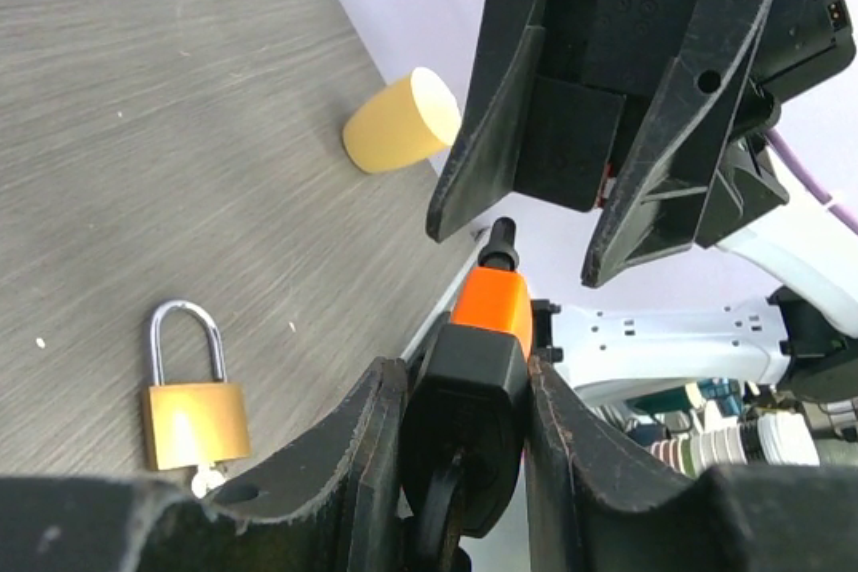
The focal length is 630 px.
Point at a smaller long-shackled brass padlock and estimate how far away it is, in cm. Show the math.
Position in the image: (197, 425)
Edges: (145, 403), (240, 389)
Size in pixels = sqrt((240 - 145)^2 + (403 - 389)^2) = 96 px
Actual size ≈ 6.1 cm
Distance from the camera = focal length * actual size / size in pixels = 630 * 6.1 / 96 = 40.0 cm
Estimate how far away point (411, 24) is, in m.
0.752
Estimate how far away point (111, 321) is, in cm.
37.7
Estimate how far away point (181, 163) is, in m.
0.459
